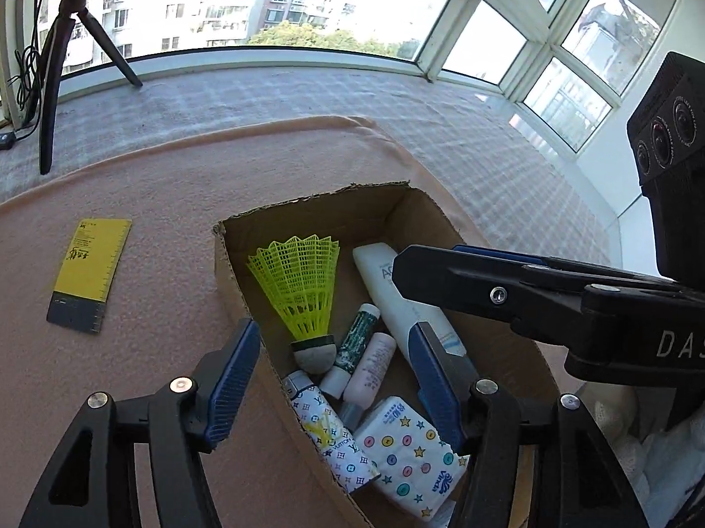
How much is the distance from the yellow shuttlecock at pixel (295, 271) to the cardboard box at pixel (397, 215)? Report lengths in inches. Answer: They're about 5.0 inches apart.
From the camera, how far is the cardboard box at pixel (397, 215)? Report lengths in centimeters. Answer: About 26.6 centimeters from the camera.
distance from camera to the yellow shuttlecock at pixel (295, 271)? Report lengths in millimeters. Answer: 177 millimeters from the camera.
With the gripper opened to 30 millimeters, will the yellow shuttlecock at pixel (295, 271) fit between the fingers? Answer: no
